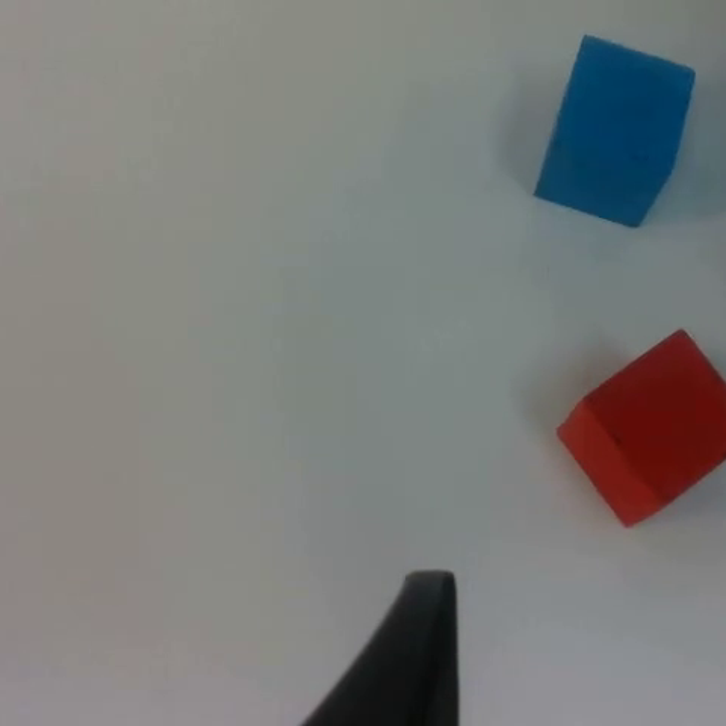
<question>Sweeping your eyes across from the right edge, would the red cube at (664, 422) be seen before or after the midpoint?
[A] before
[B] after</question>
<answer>[A] before</answer>
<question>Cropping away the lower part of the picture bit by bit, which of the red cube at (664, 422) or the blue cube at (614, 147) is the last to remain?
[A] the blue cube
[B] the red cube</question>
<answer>[A] the blue cube</answer>
